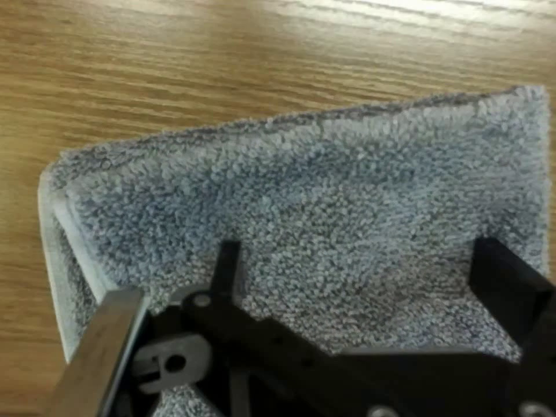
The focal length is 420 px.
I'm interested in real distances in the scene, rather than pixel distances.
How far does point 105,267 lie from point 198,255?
3.5cm

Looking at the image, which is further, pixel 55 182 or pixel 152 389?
pixel 55 182

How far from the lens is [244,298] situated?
16.8 cm

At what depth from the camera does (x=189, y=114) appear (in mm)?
174

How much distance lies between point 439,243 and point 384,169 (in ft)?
0.121

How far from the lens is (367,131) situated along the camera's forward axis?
0.150 m

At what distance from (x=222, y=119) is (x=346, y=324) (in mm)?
98

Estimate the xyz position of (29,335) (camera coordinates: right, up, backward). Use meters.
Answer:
(-0.113, -0.058, -0.196)

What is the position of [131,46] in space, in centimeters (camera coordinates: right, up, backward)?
(-5.7, 6.4, -16.9)

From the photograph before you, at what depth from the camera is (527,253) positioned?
6.28 inches

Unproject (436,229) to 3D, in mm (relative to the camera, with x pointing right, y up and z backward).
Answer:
(61, -8, -161)

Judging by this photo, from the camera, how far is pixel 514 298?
131 millimetres

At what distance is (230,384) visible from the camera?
3.82 inches

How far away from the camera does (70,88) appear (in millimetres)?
173

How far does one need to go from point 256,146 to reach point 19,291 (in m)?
0.128

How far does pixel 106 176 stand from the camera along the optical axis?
15.4 cm

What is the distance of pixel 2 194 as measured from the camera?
18.2cm

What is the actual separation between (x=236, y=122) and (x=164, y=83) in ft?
0.106

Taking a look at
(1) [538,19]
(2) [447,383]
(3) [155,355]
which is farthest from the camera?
(1) [538,19]

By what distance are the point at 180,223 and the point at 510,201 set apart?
124 millimetres

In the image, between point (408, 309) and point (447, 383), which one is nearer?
point (447, 383)

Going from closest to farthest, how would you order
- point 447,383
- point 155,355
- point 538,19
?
point 447,383
point 155,355
point 538,19
